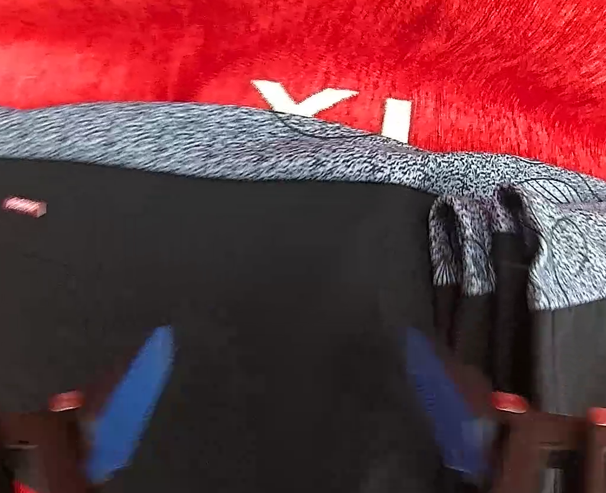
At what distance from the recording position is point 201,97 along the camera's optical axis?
7.84 inches

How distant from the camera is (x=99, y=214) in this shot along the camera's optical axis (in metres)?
0.165

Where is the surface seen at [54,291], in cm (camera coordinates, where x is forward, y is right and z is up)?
(15.2, -12.4, -2.4)

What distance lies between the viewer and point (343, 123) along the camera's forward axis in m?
0.198

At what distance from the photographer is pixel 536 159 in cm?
20.6

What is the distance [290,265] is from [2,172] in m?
0.176

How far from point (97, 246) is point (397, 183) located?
0.513 ft

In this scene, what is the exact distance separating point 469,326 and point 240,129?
153 mm

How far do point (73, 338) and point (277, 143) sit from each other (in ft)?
0.474

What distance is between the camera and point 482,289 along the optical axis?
0.164 meters

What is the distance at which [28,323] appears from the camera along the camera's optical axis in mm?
146

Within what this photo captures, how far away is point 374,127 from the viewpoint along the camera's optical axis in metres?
0.199

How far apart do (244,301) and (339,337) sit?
46 mm

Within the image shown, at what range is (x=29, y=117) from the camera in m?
0.166

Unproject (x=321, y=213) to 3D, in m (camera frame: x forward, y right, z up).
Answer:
(0.178, 0.009, 0.016)

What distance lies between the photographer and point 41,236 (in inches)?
6.14

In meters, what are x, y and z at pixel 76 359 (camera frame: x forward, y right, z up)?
(0.148, -0.109, -0.057)

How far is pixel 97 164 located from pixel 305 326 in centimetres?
13.6

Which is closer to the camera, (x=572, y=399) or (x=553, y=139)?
(x=572, y=399)

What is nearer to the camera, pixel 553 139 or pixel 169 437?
pixel 169 437
